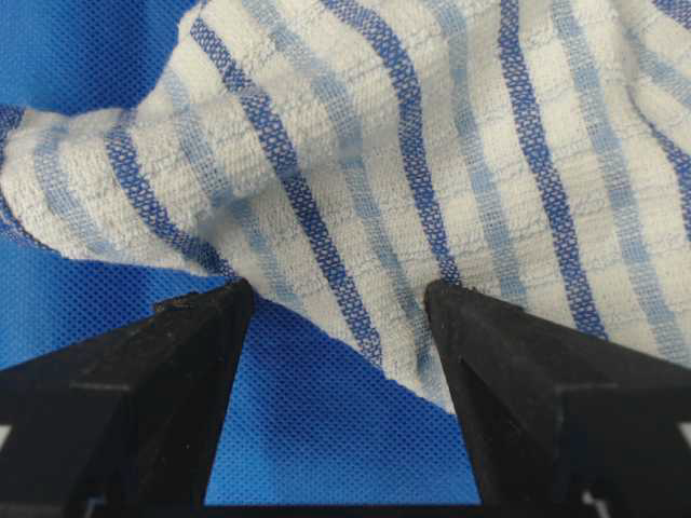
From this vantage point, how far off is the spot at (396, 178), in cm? roughly 15.8 centimeters
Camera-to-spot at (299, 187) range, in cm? roughly 15.6 centimeters
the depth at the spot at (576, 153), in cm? roughly 15.7 centimeters
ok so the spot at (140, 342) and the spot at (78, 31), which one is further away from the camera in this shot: the spot at (78, 31)
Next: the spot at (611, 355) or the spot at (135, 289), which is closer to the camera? the spot at (611, 355)
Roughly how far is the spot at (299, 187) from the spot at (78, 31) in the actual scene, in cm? roughly 5.9 centimeters
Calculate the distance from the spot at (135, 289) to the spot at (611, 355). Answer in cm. roughly 11.7 centimeters
